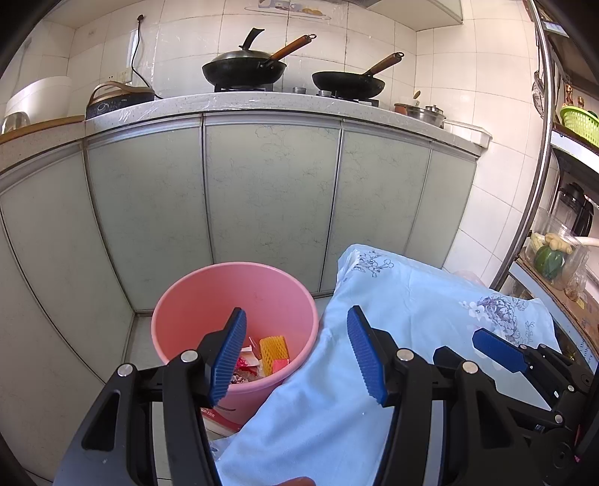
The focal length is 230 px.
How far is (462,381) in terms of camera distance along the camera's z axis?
5.7cm

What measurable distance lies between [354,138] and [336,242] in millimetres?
372

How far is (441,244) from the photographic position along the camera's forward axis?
102.7cm

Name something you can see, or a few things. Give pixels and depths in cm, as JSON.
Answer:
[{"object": "pink bucket", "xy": [209, 299], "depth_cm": 36.8}]

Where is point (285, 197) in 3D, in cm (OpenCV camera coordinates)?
(-3.8, -16.8, 67.9)

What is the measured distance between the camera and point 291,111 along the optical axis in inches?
21.24

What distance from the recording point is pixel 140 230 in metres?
0.59

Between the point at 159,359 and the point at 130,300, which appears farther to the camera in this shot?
the point at 130,300

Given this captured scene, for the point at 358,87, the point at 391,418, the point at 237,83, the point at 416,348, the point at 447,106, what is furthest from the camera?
the point at 447,106

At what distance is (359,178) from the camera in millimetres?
708

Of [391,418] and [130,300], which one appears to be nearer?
[391,418]

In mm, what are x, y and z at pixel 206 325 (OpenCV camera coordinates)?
(-160, 126, 369)

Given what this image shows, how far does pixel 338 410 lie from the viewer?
18.9cm

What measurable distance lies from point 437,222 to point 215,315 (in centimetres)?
99.8

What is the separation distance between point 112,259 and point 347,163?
0.84 metres

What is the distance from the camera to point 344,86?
70.2 cm

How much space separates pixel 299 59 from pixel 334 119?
0.67 meters

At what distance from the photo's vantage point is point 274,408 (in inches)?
7.32
